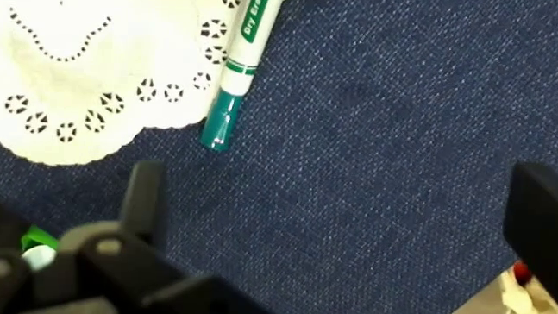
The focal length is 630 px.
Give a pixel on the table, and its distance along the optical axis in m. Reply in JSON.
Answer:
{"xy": [435, 26], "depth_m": 0.369}

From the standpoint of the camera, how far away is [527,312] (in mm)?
673

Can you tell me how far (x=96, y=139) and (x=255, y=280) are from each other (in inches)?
5.66

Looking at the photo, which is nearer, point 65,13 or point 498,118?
point 65,13

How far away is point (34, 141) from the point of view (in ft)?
1.120

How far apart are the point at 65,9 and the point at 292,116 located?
142 mm

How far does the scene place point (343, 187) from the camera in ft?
1.320

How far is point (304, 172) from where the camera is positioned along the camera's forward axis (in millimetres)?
393

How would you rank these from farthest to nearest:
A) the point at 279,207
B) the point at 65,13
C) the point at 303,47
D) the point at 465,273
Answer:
1. the point at 465,273
2. the point at 279,207
3. the point at 303,47
4. the point at 65,13

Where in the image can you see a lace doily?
[64, 17]

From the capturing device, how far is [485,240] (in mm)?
442

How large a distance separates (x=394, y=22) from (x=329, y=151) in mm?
85

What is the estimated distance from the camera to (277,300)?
1.411 ft

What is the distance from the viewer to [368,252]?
16.85 inches

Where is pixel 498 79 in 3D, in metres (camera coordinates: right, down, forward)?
(0.130, -0.047, 0.392)

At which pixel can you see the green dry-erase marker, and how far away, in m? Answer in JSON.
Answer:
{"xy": [256, 34], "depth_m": 0.332}

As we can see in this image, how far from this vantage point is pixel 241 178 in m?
0.386

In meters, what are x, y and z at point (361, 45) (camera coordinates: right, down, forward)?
(0.047, -0.064, 0.364)

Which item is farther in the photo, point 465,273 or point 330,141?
point 465,273

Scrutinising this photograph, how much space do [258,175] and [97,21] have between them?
133 millimetres
